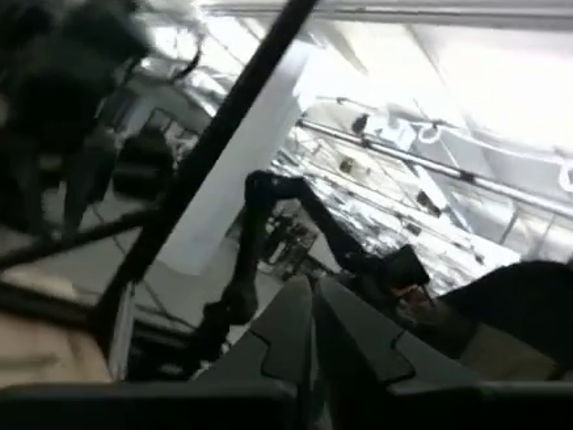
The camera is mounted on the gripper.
From the viewpoint, the surface at (x=378, y=177) is farther than the surface at (x=249, y=7) by approximately 3.0 ft.
